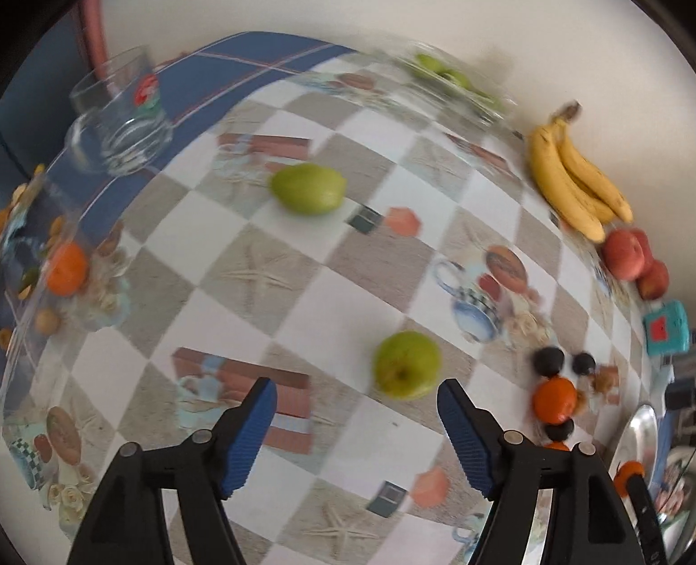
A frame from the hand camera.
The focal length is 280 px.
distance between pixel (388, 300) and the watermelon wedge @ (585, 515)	Not in the image.
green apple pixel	(408, 364)
